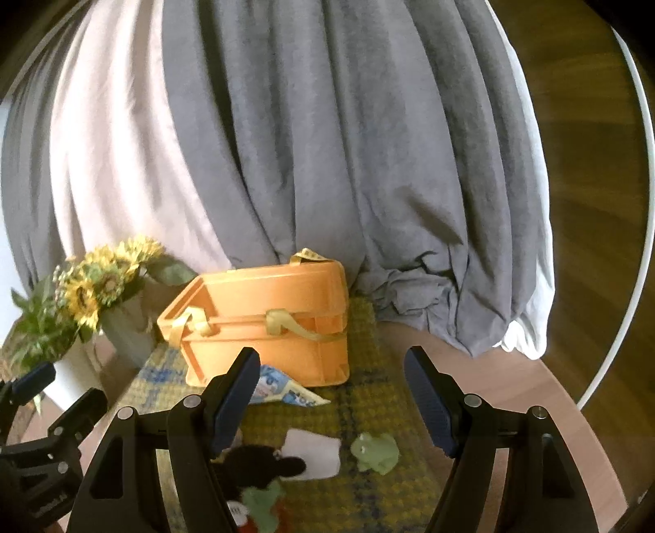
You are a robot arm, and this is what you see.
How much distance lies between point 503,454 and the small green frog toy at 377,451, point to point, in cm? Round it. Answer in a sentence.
The distance from point 503,454 to the small green frog toy at 377,451 is 18 cm.
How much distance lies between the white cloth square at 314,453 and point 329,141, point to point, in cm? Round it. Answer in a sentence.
The distance from the white cloth square at 314,453 to point 329,141 is 45 cm.
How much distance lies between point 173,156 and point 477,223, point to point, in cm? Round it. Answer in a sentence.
The distance from point 173,156 to point 477,223 is 62 cm.
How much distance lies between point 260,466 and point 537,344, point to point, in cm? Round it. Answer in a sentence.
The distance from point 260,466 to point 537,344 is 48 cm.
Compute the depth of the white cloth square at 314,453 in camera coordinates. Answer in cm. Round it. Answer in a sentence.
The estimated depth of the white cloth square at 314,453 from the camera is 25 cm.
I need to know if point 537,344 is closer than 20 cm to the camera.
No
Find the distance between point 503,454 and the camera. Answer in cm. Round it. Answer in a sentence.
The range from the camera to point 503,454 is 21 cm.
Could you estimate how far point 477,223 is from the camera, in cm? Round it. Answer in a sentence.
Point 477,223 sits 34 cm from the camera.
